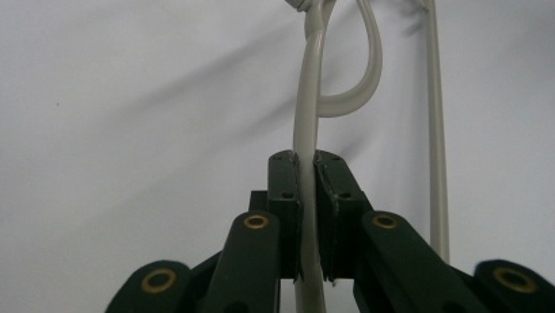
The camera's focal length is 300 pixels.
Input: So how far away from us is pixel (197, 191) in this picture?
Output: 16.2 cm
Input: Roughly how far is pixel (433, 220) from pixel (197, 191) in the actual scene?
Output: 13.7 cm
Input: camera to pixel (288, 222) distance pls
Output: 7.6 cm
Input: Less than 26 cm from the camera: is that where pixel (433, 220) is? Return a boolean.
Output: true
Input: How far do you reckon pixel (289, 202) is from pixel (505, 19)?
Output: 32.8 cm
Input: Tell which is farther away: pixel (505, 19) or pixel (334, 37).
Output: pixel (505, 19)
